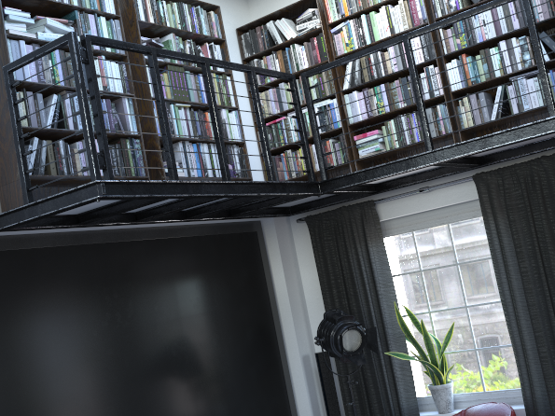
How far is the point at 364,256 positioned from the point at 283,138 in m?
1.23

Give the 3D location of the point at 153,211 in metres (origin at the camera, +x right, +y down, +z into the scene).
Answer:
(-0.86, 0.02, 5.66)

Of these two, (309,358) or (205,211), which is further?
(309,358)

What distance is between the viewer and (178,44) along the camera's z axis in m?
6.20

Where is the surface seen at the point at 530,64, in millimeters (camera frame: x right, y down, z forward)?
(1777, -1009, 5923)

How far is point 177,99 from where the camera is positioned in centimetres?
605

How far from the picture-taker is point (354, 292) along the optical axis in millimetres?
6955

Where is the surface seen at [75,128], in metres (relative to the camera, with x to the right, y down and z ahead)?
(-1.29, -0.51, 5.19)

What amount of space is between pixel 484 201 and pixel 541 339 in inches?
42.9

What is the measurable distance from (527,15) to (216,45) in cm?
248

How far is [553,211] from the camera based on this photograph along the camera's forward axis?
6.03 meters

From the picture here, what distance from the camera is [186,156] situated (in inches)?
237

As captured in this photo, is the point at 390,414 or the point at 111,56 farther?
the point at 390,414

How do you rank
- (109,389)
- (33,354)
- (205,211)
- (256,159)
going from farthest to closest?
1. (256,159)
2. (205,211)
3. (109,389)
4. (33,354)

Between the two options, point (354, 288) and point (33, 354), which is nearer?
point (33, 354)

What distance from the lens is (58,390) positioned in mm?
5104

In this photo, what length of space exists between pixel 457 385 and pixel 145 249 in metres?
2.75

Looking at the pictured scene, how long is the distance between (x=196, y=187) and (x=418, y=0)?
2.57m

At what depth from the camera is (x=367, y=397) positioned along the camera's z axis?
6.89 m

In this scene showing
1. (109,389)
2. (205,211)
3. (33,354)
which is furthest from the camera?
(205,211)

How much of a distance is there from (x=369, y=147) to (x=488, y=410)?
2.18m

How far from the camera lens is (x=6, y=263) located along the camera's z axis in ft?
16.4

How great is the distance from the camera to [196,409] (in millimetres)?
6080
